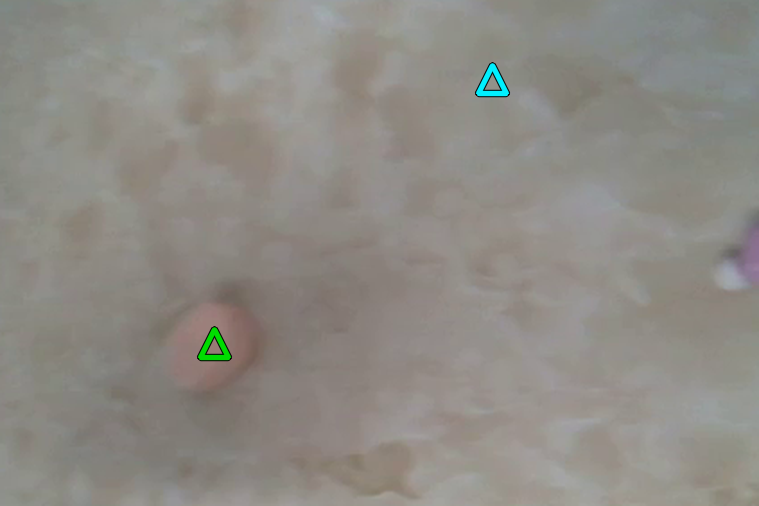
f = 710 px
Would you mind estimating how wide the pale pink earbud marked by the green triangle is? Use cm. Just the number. 5.9
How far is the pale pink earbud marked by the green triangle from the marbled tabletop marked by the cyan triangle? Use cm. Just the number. 20.0
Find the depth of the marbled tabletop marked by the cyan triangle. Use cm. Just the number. 33.2
